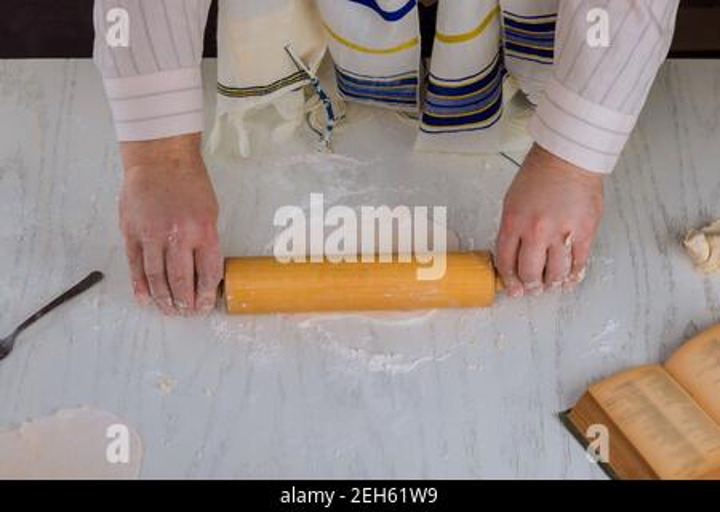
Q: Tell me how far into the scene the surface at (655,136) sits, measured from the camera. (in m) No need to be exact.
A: 1.7
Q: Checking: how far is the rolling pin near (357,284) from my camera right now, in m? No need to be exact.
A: 1.5
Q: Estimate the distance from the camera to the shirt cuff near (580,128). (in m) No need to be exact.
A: 1.5
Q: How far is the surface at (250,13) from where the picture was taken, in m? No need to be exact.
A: 1.6
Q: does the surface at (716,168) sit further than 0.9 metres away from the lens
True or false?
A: true
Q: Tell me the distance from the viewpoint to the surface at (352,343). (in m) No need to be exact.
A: 1.5
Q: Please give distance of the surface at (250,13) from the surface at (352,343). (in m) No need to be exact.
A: 0.4
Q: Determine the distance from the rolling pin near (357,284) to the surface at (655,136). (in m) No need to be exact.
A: 0.4
